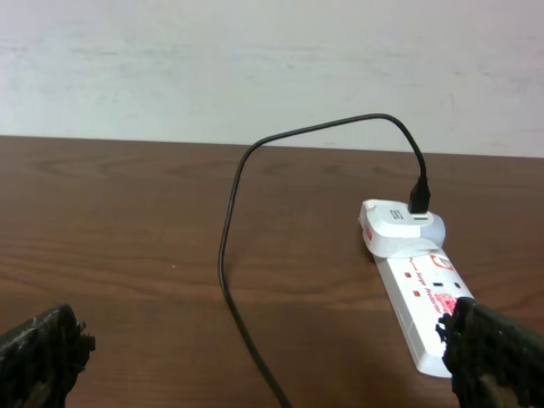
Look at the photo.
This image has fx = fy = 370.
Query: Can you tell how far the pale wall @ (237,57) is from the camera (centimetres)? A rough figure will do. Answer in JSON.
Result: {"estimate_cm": 54}
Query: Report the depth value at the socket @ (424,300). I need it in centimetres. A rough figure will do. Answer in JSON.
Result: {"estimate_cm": 29}
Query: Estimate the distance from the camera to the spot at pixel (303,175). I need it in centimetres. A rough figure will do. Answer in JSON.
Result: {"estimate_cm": 52}
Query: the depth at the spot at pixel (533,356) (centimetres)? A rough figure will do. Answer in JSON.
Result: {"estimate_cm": 7}
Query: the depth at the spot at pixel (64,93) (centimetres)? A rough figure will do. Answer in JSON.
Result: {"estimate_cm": 56}
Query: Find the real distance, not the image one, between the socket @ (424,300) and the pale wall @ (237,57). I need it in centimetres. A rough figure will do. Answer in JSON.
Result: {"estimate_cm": 42}
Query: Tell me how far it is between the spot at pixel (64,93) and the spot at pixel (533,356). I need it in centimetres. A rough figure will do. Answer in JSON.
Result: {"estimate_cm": 64}
